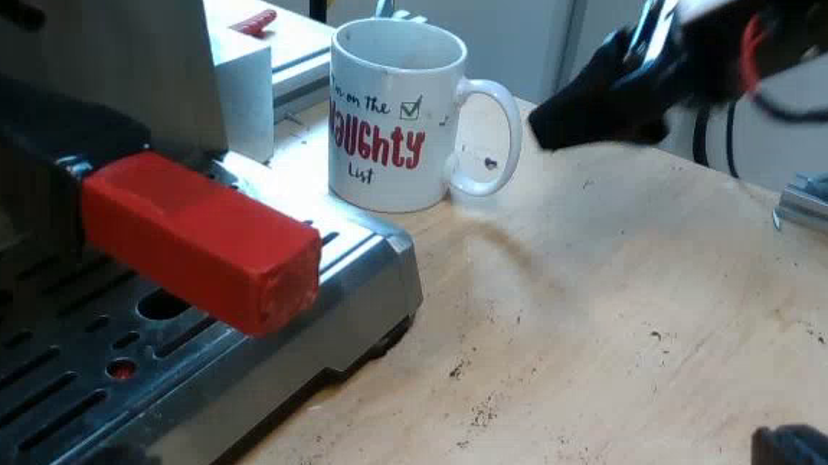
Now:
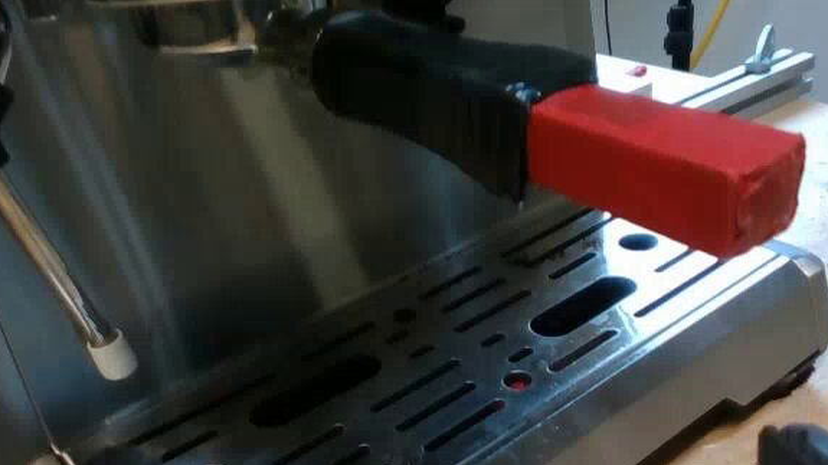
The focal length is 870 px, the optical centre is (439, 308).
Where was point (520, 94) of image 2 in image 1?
[70, 168]
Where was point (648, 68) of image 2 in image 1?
[277, 13]
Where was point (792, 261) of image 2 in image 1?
[385, 239]
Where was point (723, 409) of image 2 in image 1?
[326, 373]
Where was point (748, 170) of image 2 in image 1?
[266, 269]
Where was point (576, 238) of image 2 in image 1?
hidden
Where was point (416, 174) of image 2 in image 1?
hidden
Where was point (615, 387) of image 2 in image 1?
[219, 370]
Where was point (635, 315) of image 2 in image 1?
hidden
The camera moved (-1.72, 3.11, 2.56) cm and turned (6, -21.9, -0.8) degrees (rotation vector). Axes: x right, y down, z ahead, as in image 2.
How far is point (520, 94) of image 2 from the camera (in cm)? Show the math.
Same point in image 1: (70, 168)
Lens distortion: small
With the camera's turn undone = (70, 168) rotated by (-6, 21.9, 0.8) degrees = (426, 266)
Disparity in y = 266 - 94 = 172 px
Pixels from centre = 266 - 308 = -42 px
Depth = (focal length × move down - pixels from centre × move ahead) / disparity = (870 × 3.11 - (-42) × 2.56) / 172 = (2705.7 - (-107.52)) / 172 = 2813.22 / 172 = 16.4 cm
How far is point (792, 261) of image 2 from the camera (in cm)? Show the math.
Same point in image 1: (385, 239)
Lens distortion: small
With the camera's turn undone = (385, 239) rotated by (-6, 21.9, 0.8) degrees = (728, 332)
Disparity in y = 332 - 261 = 71 px
Pixels from centre = 332 - 308 = 24 px
Depth = (focal length × move down - pixels from centre × move ahead) / disparity = (870 × 3.11 - 24 × 2.56) / 71 = (2705.7 - 61.44) / 71 = 2644.26 / 71 = 37.2 cm
